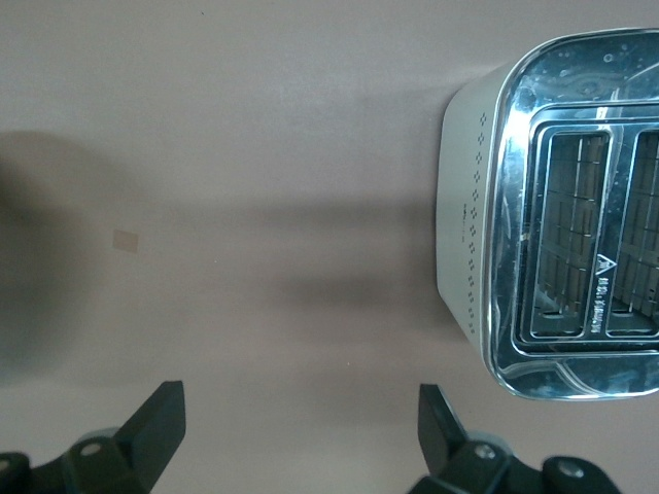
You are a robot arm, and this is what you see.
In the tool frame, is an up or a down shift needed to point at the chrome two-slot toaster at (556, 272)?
up
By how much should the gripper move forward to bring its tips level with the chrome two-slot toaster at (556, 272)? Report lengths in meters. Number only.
0.122
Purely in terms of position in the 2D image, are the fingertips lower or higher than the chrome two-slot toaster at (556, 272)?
lower
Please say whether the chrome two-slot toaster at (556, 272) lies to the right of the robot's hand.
yes
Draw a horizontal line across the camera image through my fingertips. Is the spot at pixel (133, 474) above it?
no
